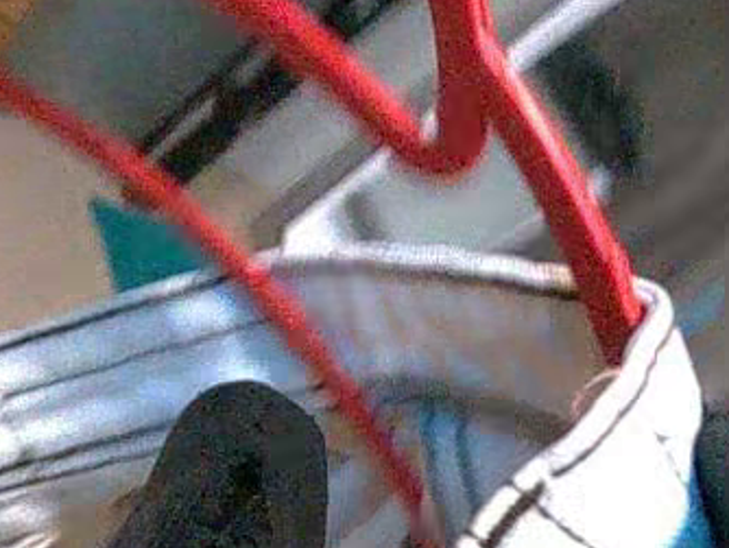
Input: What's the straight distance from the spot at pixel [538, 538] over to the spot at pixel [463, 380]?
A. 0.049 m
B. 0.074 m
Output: A. 0.049 m
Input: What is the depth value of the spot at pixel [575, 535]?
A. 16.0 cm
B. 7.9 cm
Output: B. 7.9 cm
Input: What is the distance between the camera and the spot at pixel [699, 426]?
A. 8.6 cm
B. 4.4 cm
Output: A. 8.6 cm
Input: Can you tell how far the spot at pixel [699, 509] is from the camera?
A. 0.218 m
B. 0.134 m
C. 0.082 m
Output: C. 0.082 m
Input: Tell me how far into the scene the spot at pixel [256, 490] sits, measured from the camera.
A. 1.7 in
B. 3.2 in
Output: B. 3.2 in
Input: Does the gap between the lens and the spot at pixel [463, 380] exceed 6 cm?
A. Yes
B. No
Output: A. Yes
